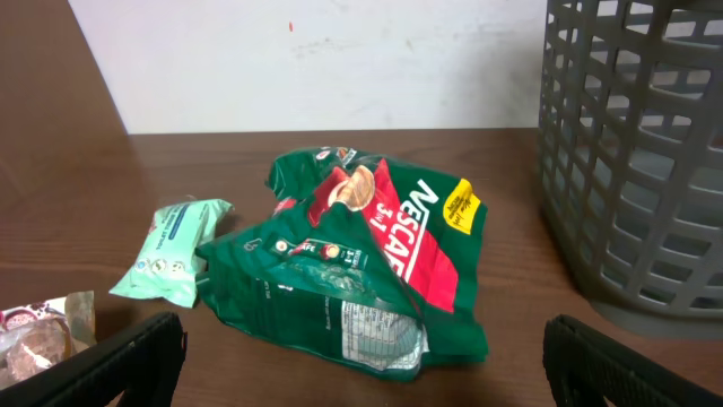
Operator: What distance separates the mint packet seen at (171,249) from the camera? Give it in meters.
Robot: About 0.334 meters
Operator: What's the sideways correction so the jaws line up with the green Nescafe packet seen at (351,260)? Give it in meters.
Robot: 0.008 meters left
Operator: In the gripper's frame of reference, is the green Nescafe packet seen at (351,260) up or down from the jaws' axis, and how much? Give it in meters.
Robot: 0.067 meters down
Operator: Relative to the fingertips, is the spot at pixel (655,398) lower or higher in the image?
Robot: Lower
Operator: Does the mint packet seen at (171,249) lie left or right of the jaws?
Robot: Left
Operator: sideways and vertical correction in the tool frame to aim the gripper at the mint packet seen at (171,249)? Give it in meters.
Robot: 0.176 meters left; 0.112 meters down
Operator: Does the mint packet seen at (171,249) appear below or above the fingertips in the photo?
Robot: Above
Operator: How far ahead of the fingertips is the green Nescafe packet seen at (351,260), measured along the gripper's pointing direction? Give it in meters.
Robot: About 0.129 meters
